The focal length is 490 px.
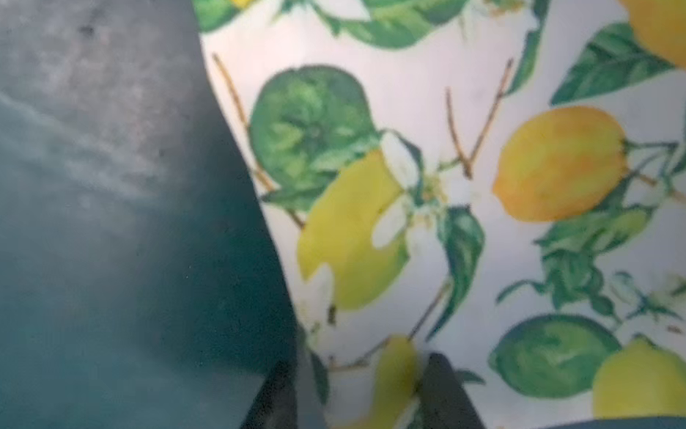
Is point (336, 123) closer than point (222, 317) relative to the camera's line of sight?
Yes

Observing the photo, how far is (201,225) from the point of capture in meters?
0.094

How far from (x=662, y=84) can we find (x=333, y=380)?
0.252 ft

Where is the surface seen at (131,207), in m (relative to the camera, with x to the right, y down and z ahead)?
(-0.039, -0.002, 0.091)

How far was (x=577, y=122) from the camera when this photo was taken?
84 mm

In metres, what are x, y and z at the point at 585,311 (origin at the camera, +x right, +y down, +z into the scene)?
(0.047, 0.017, 0.101)

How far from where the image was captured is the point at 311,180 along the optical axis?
8.2 cm

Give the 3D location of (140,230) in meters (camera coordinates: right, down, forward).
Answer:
(-0.038, 0.002, 0.093)

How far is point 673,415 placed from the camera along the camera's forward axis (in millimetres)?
129

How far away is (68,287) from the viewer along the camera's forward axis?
9.7 centimetres

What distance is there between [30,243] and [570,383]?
10.9 centimetres

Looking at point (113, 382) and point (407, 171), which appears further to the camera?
point (113, 382)

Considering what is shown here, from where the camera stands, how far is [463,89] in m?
0.079

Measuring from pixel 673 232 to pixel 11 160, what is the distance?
0.121 meters

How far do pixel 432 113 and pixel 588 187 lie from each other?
0.032 m

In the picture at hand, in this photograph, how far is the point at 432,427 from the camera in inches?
3.37

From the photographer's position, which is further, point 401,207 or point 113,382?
point 113,382

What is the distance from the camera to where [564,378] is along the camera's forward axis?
10.9 centimetres

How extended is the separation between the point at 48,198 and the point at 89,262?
0.013m

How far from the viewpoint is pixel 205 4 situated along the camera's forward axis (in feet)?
0.230

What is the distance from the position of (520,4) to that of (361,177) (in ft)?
0.120
